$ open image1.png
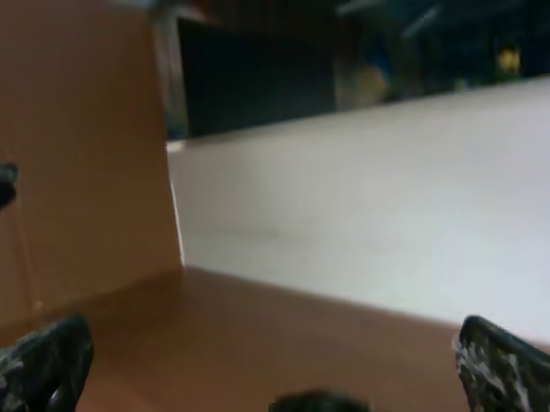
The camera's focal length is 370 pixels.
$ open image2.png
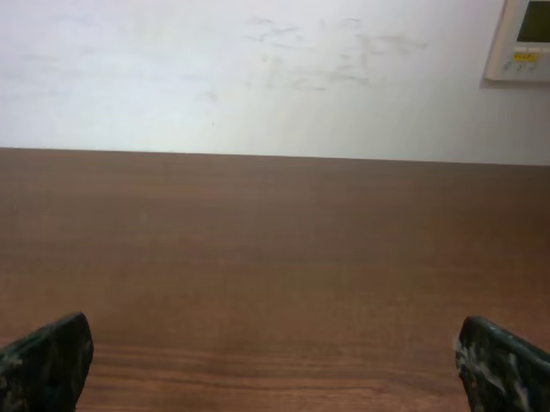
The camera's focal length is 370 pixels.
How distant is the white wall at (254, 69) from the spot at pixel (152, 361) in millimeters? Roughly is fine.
436 millimeters
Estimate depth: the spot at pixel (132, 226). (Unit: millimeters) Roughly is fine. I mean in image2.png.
439 millimeters
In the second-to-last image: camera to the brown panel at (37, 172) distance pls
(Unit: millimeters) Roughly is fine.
871 millimeters
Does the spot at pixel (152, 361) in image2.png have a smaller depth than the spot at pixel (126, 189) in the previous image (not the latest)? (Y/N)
Y
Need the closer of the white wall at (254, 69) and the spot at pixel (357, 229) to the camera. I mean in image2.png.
the spot at pixel (357, 229)
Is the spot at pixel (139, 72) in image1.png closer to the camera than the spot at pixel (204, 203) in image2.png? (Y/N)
N
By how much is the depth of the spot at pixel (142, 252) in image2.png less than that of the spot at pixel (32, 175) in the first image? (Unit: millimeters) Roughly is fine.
468 millimeters
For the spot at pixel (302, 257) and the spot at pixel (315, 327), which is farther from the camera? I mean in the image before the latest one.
the spot at pixel (302, 257)
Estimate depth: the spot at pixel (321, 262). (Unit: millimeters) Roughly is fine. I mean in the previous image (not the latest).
828 millimeters
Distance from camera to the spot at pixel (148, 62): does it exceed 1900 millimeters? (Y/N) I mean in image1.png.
N
